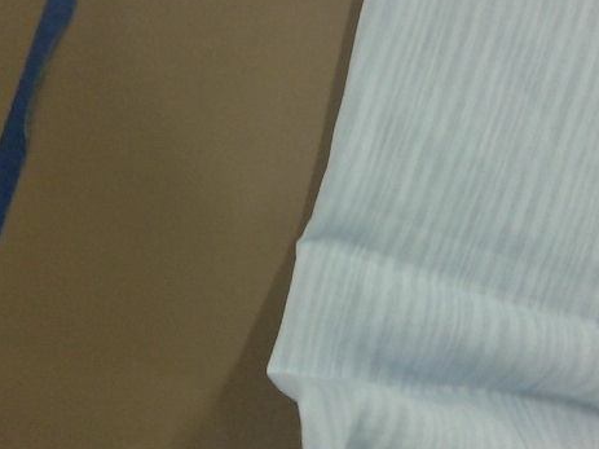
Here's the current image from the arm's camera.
Seen from the camera, pixel (x=243, y=216) lies at a depth of 7.7 inches.
The camera's distance to pixel (x=519, y=273) comes out to 7.8 inches.
In this image, the depth of pixel (x=453, y=322) is roughly 7.6 inches.
The scene depth at pixel (x=229, y=132) is 7.7 inches.
The camera is separated from pixel (x=69, y=84) by 7.6 inches.
Pixel (x=519, y=273) and pixel (x=453, y=322) are 1.1 inches apart.
The estimated depth of pixel (x=36, y=150) from the camera is 7.6 inches.
